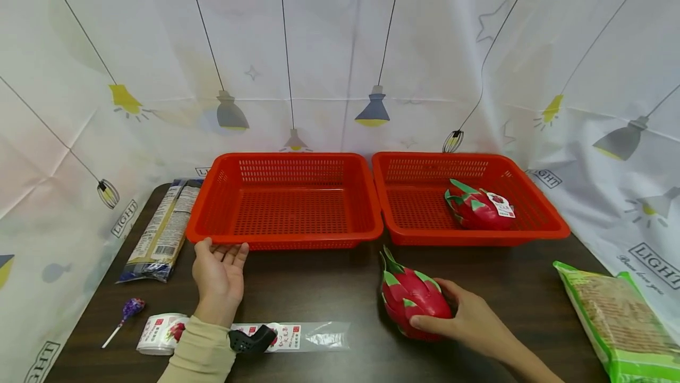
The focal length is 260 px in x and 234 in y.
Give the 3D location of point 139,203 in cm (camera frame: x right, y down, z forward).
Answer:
(-45.7, 2.8, 62.3)

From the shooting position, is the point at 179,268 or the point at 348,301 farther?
the point at 179,268

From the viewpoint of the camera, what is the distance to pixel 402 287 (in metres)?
0.403

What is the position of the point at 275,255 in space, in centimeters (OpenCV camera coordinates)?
(-11.4, 14.2, 53.7)

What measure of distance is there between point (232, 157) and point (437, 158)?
499 mm

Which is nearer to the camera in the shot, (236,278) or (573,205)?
(236,278)

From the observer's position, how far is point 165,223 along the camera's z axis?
56.9 cm

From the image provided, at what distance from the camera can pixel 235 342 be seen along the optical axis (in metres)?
0.351

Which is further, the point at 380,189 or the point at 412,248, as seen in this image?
the point at 412,248

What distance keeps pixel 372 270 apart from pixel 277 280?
187mm

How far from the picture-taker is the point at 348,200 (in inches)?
24.60

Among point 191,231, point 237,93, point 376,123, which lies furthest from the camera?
point 376,123

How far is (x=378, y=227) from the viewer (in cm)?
46.8

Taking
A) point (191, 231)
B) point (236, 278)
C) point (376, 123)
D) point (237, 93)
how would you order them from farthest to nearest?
point (376, 123) > point (237, 93) > point (191, 231) > point (236, 278)

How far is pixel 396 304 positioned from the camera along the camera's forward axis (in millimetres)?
400

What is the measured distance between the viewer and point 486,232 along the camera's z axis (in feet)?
1.602

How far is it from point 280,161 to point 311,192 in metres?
0.118

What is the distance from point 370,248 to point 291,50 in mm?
447

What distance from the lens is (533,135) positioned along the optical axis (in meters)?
0.592

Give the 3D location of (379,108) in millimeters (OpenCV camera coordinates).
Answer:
(101, -194, 546)

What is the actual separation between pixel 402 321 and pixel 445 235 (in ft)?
0.626

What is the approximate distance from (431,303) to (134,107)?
2.201 feet

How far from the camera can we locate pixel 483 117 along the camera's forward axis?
0.573 meters
